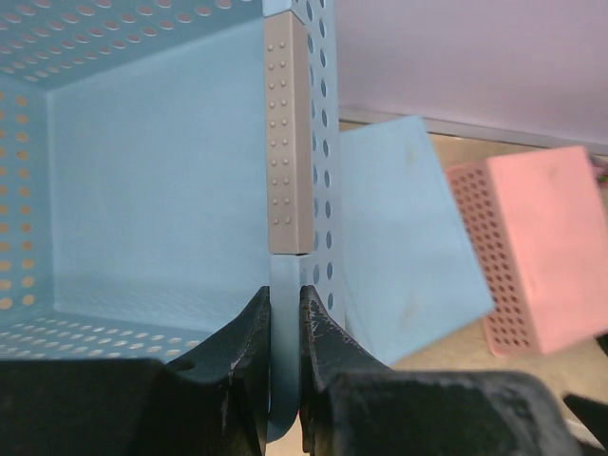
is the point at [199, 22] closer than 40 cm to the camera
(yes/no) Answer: Yes
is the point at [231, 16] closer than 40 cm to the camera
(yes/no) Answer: Yes
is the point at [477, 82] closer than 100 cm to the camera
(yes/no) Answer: Yes
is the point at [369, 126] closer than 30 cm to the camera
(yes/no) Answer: No
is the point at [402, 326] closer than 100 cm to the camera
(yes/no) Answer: Yes
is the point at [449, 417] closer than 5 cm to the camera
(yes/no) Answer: Yes
